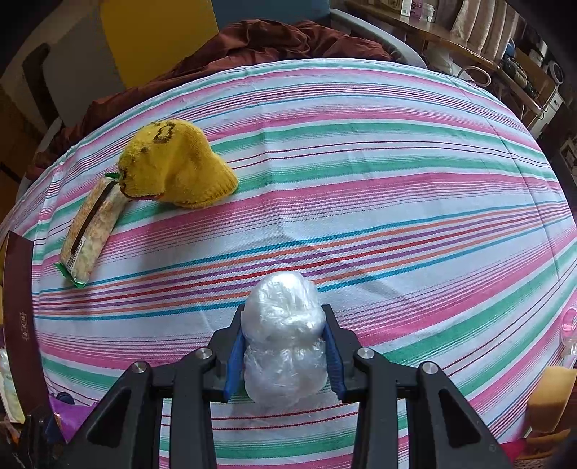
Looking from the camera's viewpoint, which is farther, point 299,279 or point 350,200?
point 350,200

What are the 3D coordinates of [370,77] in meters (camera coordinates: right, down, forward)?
(0.109, -0.219, 0.198)

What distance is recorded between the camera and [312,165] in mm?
157

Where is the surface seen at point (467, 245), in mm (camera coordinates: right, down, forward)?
(141, -4, 127)

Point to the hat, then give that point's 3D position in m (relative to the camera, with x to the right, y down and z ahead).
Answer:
(177, 166), at (-0.062, -0.049, 0.112)

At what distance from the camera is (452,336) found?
0.353ft

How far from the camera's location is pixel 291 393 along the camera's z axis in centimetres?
8.8

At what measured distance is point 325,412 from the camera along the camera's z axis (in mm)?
102

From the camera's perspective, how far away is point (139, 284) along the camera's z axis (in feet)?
0.445

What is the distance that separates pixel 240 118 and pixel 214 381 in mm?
208

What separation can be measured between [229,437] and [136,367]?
0.277 feet

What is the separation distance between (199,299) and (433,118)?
0.287 metres

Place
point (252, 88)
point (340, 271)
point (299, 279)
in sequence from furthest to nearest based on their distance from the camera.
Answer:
1. point (252, 88)
2. point (340, 271)
3. point (299, 279)

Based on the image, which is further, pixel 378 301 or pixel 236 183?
pixel 236 183

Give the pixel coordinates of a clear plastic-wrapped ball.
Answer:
(283, 339)

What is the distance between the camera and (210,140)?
0.174 meters

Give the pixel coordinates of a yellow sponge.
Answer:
(549, 399)

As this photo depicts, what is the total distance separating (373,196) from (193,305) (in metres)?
0.142

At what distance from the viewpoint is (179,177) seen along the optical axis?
11.7cm

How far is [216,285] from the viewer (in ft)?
0.436

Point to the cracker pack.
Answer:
(91, 235)
